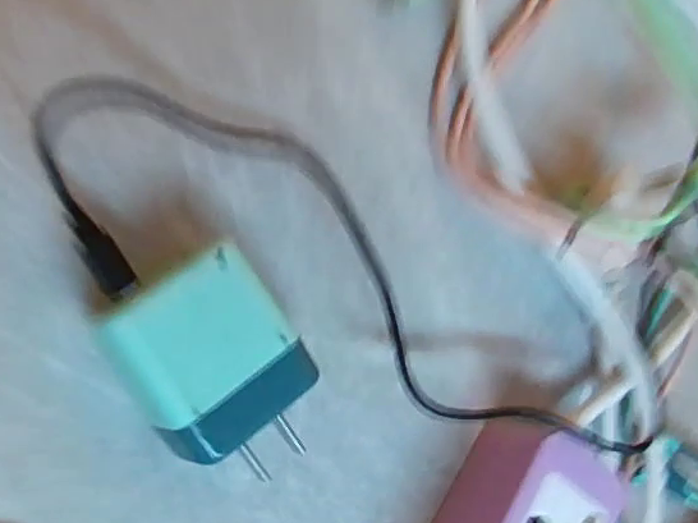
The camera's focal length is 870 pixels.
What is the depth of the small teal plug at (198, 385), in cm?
21.6
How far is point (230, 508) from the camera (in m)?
0.221
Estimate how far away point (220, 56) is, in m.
0.248
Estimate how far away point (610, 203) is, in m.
0.275
